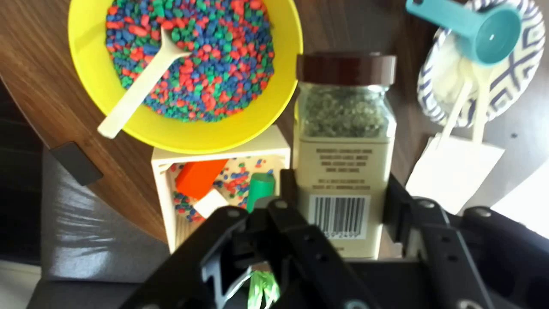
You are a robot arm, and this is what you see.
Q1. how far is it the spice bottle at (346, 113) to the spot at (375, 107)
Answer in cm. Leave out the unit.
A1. 1.2

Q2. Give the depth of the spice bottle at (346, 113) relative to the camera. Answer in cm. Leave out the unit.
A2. 13.0

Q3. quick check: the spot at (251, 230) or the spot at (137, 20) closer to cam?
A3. spot at (251, 230)

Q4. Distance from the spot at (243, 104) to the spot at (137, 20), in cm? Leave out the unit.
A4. 11.2

